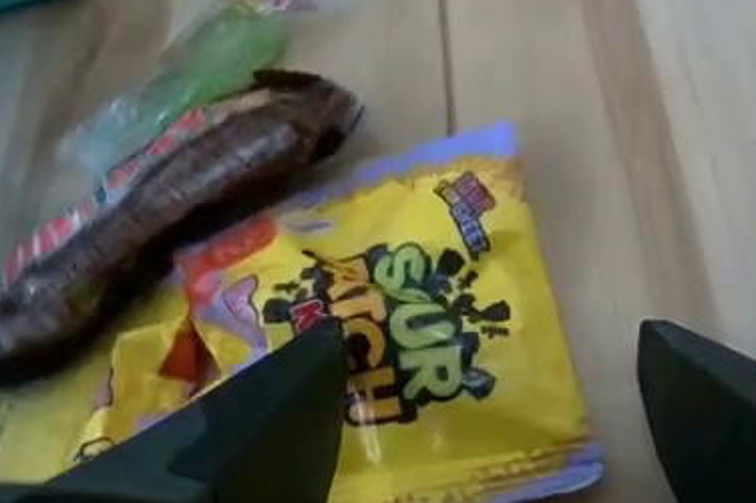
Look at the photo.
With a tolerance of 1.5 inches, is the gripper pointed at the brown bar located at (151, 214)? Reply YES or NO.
NO
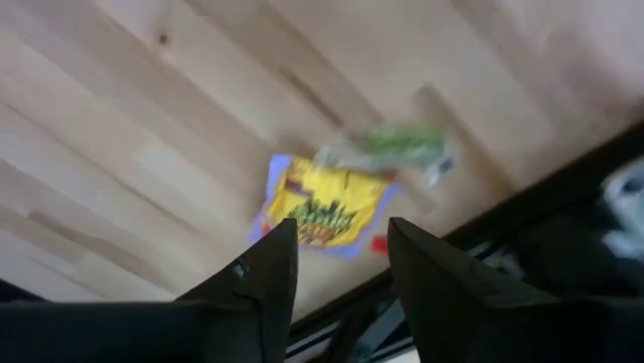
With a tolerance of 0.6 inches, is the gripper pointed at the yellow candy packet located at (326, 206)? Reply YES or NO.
NO
